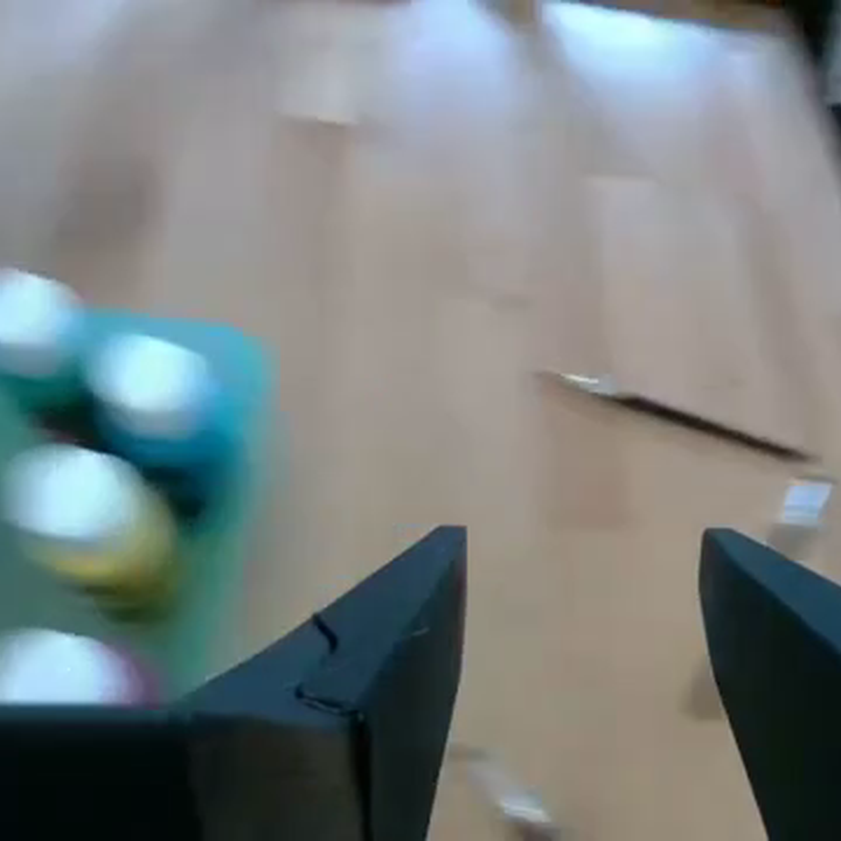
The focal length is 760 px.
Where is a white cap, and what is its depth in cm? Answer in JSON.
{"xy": [148, 374], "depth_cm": 22.8}
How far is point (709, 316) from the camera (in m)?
0.424
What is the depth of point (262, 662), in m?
0.066
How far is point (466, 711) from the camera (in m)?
0.299
